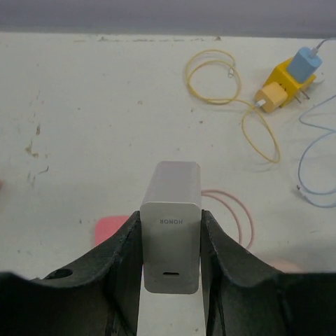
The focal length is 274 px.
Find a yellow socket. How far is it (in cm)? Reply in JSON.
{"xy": [283, 76], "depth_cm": 48.3}
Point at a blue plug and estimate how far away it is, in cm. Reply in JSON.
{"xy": [304, 63], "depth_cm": 45.1}
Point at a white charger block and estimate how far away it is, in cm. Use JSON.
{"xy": [169, 217], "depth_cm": 12.4}
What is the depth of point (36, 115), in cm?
41.0
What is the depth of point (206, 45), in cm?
55.0
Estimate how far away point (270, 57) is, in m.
0.578
